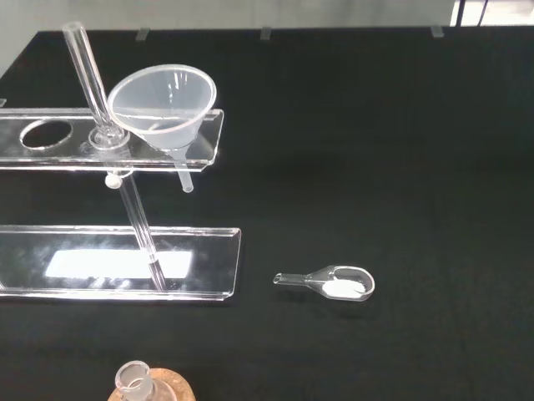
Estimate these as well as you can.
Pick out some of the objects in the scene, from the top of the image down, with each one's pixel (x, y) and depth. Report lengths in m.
clear plastic funnel: [166, 106], 0.471 m
clear glass scoop: [338, 282], 0.544 m
glass flask: [133, 380], 0.400 m

